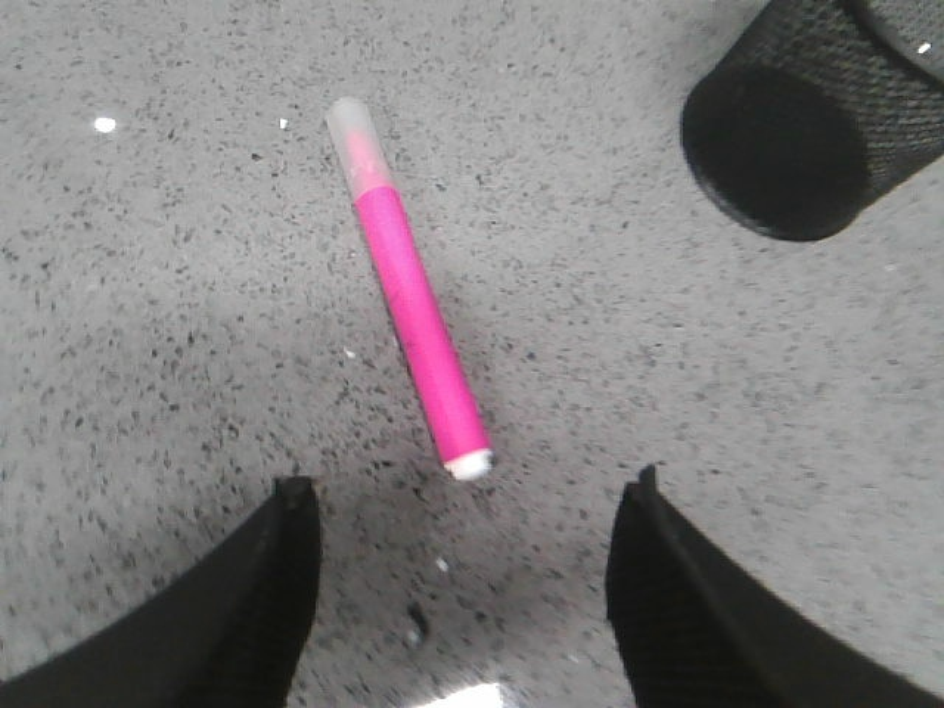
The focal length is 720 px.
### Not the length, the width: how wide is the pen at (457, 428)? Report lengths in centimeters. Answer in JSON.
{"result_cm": 1.5}

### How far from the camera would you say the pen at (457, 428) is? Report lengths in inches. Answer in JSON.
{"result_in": 8.7}

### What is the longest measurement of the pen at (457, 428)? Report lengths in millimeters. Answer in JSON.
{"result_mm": 135}

